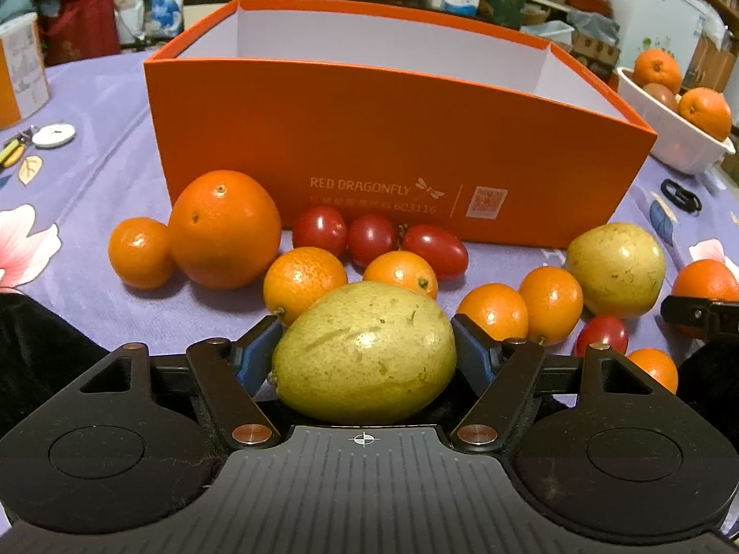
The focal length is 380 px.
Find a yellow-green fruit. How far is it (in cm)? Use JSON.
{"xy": [365, 352], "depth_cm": 11.5}
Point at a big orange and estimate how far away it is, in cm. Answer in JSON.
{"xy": [225, 229], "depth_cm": 15.4}
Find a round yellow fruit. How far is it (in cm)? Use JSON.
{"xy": [616, 270], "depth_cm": 17.6}
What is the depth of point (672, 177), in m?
0.376
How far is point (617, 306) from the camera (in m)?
0.179
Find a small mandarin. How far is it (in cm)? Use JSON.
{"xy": [141, 253], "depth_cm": 16.2}
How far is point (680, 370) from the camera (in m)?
0.176
